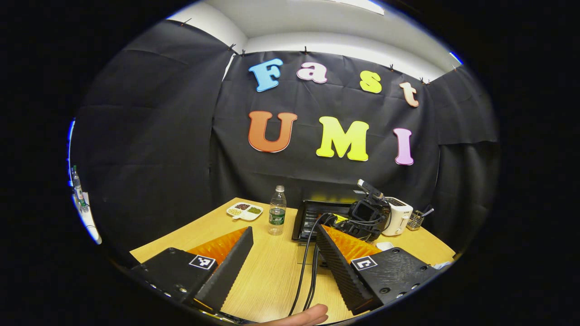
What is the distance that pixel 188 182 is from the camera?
0.701 meters

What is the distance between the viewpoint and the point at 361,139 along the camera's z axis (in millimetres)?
829

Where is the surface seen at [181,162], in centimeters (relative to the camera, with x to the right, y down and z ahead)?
(-59.2, -2.4, 64.3)

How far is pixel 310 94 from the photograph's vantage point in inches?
33.59

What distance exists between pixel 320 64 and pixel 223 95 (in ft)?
2.538

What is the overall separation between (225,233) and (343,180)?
28.24 inches

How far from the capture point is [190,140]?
2.225 feet

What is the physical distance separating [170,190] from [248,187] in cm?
49.6

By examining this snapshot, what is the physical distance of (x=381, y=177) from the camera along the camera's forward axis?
0.776m

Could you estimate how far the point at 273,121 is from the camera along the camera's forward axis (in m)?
0.881

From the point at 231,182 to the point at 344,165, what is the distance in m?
0.734

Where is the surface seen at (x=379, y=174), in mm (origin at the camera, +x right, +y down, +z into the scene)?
(570, 60, 782)

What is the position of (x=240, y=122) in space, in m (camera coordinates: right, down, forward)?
(-0.312, -0.319, 0.868)

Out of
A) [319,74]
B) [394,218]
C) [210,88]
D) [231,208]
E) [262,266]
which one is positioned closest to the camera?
[262,266]

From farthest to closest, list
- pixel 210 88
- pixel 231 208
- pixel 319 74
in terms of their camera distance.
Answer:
pixel 319 74 → pixel 210 88 → pixel 231 208

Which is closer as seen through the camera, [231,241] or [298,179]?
[231,241]

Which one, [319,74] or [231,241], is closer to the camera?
[231,241]

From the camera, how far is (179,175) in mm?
639

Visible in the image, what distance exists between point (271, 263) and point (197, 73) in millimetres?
1110

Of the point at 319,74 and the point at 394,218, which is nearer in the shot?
the point at 394,218

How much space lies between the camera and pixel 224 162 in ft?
2.925

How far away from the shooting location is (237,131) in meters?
0.868

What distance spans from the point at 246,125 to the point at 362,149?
762 mm
